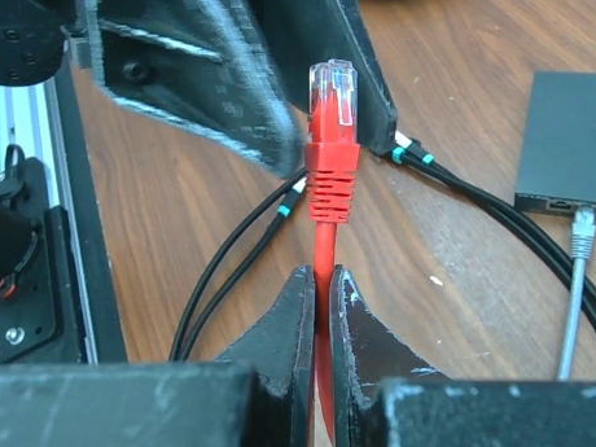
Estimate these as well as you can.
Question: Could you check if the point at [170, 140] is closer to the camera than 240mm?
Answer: no

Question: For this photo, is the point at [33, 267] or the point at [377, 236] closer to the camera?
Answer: point at [377, 236]

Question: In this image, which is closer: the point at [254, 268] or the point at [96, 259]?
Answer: point at [254, 268]

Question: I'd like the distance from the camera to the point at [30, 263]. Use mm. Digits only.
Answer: 443

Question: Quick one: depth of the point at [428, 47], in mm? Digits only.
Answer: 422

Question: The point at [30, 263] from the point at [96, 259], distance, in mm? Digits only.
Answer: 54

